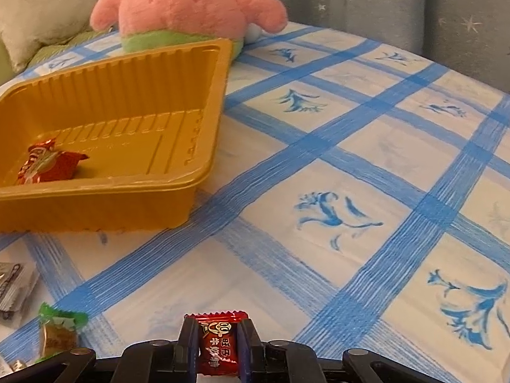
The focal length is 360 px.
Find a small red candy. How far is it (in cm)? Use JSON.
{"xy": [216, 359], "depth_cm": 12.9}
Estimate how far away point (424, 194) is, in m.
0.24
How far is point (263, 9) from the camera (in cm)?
36.6
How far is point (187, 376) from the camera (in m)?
0.09
